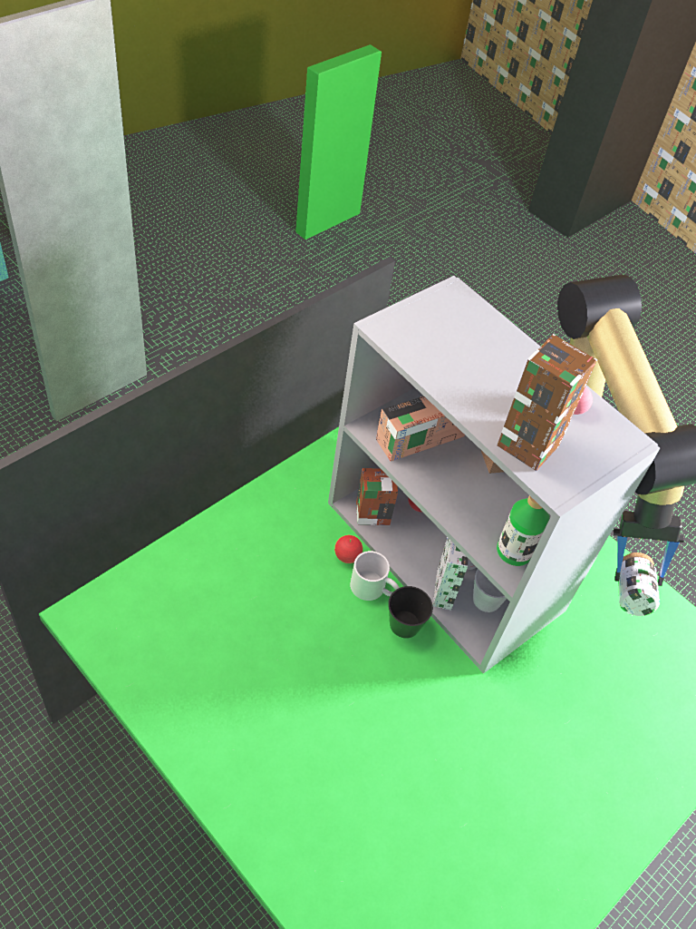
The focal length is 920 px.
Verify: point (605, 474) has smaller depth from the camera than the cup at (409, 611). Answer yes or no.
yes

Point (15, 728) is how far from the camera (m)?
2.47

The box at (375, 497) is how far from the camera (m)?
1.92

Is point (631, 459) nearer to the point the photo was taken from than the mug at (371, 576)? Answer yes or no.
yes

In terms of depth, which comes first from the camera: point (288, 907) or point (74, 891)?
point (288, 907)

